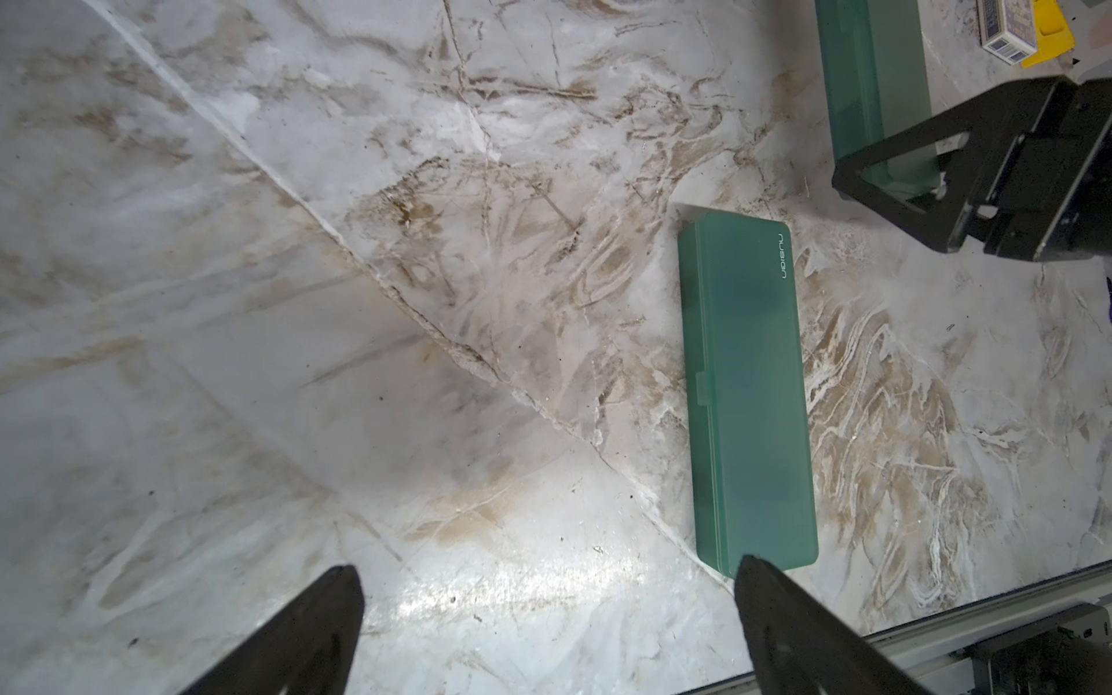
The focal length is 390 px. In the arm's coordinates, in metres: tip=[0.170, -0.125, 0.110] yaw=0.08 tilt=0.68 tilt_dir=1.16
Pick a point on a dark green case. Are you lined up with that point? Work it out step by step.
Dark green case: at (743, 355)
Where the gripper would land if it went straight down: (473, 497)
Error right in the picture ≈ 0.147 m
Error up in the picture ≈ 0.067 m
Picture right, in the arm's axes = (cos(yaw), sin(yaw)) = (cos(0.08), sin(0.08)) = (0.997, 0.080)
Picture up, in the arm's axes = (-sin(yaw), cos(yaw)) = (-0.080, 0.997)
Move = error right · picture right + error up · picture up = 0.147 · (0.997, 0.080) + 0.067 · (-0.080, 0.997) = (0.141, 0.079) m
Goal = tip + move = (0.170, -0.125) + (0.141, 0.079) = (0.311, -0.046) m
Length of the move = √(0.141² + 0.079²) = 0.162 m
Lined up (within 0.02 m)? 0.162 ≥ 0.02, so no
